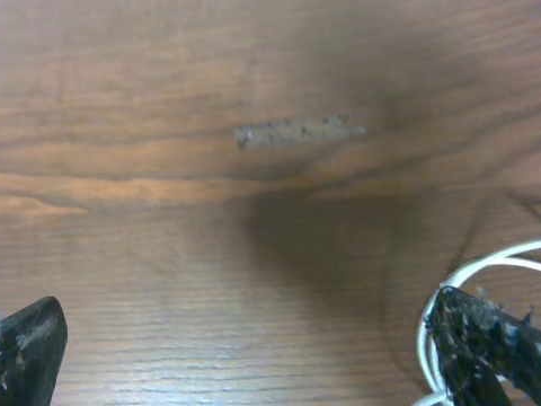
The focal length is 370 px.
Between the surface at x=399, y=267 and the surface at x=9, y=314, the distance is 23.0 cm.
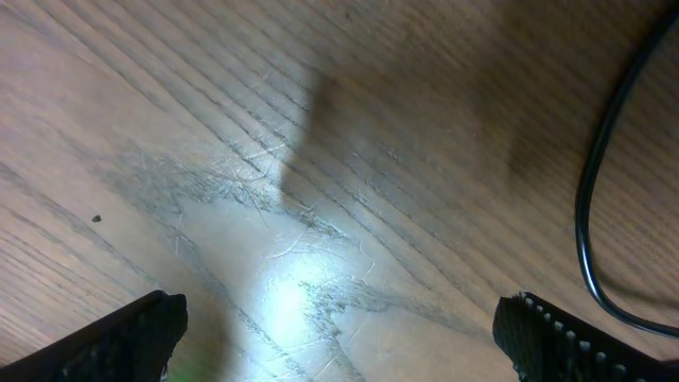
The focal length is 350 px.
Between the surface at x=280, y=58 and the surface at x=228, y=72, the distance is 2.1 cm.
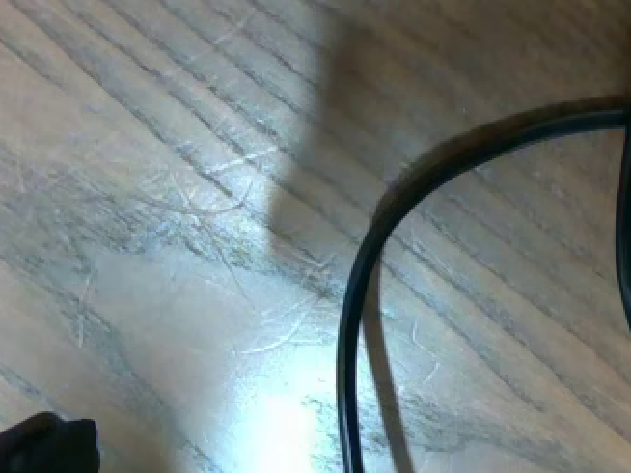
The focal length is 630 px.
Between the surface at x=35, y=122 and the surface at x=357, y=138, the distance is 7.3 cm.
